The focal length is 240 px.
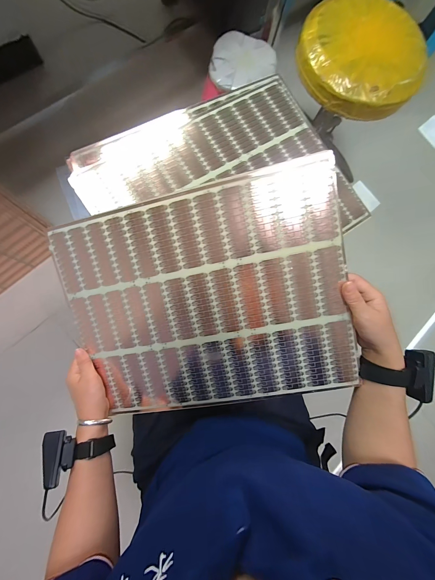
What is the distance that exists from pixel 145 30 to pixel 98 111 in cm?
50.1

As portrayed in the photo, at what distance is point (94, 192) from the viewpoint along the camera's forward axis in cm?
40.1

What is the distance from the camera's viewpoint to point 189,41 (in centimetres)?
92.0

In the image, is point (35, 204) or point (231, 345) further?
point (35, 204)

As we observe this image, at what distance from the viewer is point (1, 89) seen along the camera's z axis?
2.829ft

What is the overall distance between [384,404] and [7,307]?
112.1 centimetres

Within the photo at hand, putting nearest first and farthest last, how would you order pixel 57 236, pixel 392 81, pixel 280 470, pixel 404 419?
pixel 280 470
pixel 404 419
pixel 57 236
pixel 392 81

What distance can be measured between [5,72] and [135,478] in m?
1.349

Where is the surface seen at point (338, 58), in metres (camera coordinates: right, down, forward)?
(0.278, -0.533, 0.545)

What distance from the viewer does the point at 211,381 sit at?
394 mm

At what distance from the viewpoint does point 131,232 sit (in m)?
0.368

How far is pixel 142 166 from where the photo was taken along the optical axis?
427mm

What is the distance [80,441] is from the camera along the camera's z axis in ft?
1.201

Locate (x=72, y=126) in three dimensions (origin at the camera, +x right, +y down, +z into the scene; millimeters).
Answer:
(-513, -578, 834)

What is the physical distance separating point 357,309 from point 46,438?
0.494m

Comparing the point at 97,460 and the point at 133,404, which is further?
the point at 133,404

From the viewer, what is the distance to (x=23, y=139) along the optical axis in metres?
0.740

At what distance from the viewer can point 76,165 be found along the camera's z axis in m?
0.413

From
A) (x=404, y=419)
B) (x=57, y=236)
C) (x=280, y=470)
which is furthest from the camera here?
(x=57, y=236)

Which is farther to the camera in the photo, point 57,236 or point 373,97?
point 373,97

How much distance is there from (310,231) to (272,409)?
33.8 cm

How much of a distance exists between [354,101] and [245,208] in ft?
1.544

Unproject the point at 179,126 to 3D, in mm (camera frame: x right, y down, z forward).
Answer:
(-73, -311, 449)
